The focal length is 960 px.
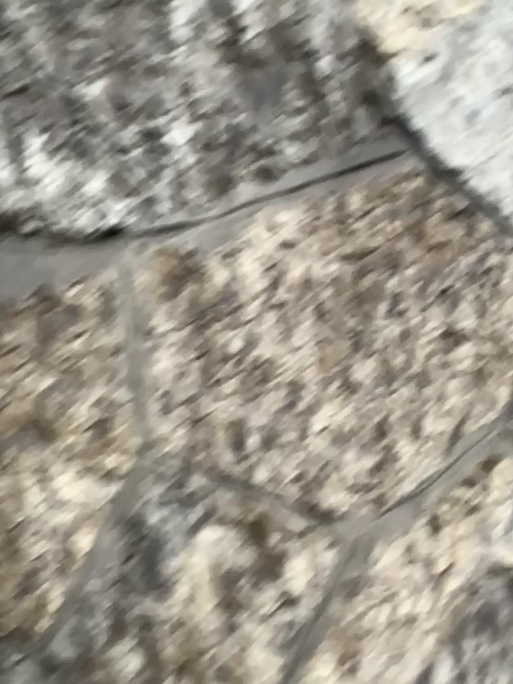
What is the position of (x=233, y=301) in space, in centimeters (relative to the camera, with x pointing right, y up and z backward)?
(-2, 4, -99)

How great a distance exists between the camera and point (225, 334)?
99 cm

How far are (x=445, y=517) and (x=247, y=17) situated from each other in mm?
575

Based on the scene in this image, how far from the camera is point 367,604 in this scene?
107cm

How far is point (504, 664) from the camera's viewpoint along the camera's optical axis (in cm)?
113

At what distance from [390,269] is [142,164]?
28 centimetres

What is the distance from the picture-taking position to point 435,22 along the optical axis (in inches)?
38.9

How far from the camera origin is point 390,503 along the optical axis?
1055mm

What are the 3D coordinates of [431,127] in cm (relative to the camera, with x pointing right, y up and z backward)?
(19, 23, -100)

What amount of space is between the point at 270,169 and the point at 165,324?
0.19 m

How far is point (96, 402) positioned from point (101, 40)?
0.35 m

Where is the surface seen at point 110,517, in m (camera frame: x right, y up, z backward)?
(-0.15, -0.17, -0.99)

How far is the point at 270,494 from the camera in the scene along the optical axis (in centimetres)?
102

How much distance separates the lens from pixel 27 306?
3.10 ft

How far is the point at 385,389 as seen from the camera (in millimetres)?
1034

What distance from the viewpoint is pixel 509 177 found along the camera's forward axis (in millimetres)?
1028
